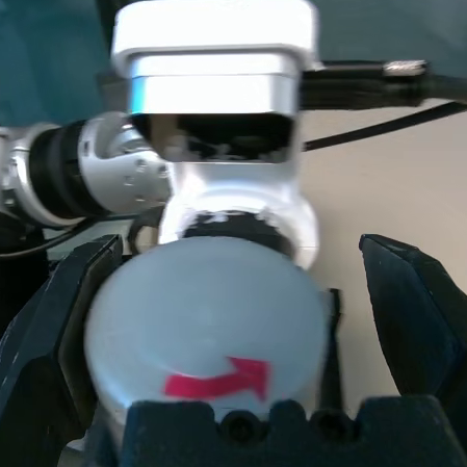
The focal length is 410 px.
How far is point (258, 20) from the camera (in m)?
0.095
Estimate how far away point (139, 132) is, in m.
0.116
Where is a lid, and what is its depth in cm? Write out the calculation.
Position in the image: (206, 320)
Edges: (87, 357), (330, 307)
Apparent size = sqrt((330 - 87)^2 + (357 - 307)^2) = 248 px
Real size: about 5.6 cm
Distance = focal length * real size / apparent size = 410 * 5.6 / 248 = 9.3 cm
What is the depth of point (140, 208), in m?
0.233
